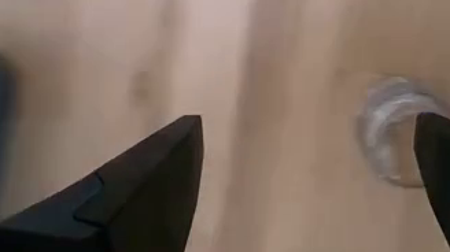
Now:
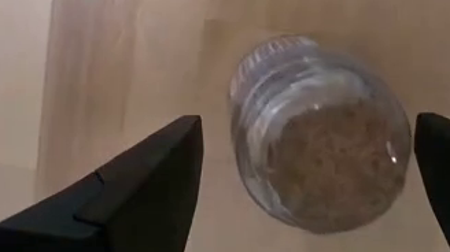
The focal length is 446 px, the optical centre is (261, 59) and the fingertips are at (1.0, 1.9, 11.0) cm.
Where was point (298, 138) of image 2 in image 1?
[394, 132]
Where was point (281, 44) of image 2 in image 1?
[386, 82]
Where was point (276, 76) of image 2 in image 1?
[382, 99]
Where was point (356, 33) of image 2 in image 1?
[436, 73]
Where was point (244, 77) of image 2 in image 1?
[364, 102]
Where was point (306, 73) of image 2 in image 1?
[401, 96]
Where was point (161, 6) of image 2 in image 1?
[306, 61]
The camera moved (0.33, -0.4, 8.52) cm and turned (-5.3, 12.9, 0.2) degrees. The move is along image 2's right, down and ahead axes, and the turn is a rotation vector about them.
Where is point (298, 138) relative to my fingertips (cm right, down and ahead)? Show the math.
Match in image 1: (394, 132)
Lens distortion: small
Without the rotation = (394, 132) rotated by (5.3, -12.9, -0.2) degrees = (289, 88)
Disparity in y = 88 - 138 = -50 px
Pixels from centre = 88 - 59 = 29 px
Depth = (focal length · move down - pixels from centre · move ahead) / disparity = (446 · (-0.4) - 29 · 8.52) / (-50) = (-178.4 - 247.08) / (-50) = -425.48 / (-50) = 8.5 cm
Right of the camera = (x - centre x) · depth / focal length = (298 - 261) · 8.5 / 446 = 0.7 cm
Down from the camera = (y - centre y) · depth / focal length = (138 - 59) · 8.5 / 446 = 1.5 cm
Offset = (right, down, depth) - fingertips = (0.7, 1.5, 8.5) - (1.0, 1.9, 11.0) = (-0.3, -0.4, -2.5) cm
Between the fingers? maybe
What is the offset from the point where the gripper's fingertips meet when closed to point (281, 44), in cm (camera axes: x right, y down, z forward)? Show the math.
Match in image 1: (386, 82)
Lens distortion: small
Without the rotation = (386, 82) rotated by (5.3, -12.9, -0.2) degrees = (282, 40)
Disparity in y = 40 - 44 = -4 px, too small to triangulate
Depth ≈ 13.7 cm
Right of the camera = (x - centre x) · depth / focal length = (281 - 261) · 13.7 / 446 = 0.6 cm
Down from the camera = (y - centre y) · depth / focal length = (44 - 59) · 13.7 / 446 = -0.5 cm
Offset = (right, down, depth) - fingertips = (0.6, -0.5, 13.7) - (1.0, 1.9, 11.0) = (-0.4, -2.4, 2.7) cm
Between the fingers? no
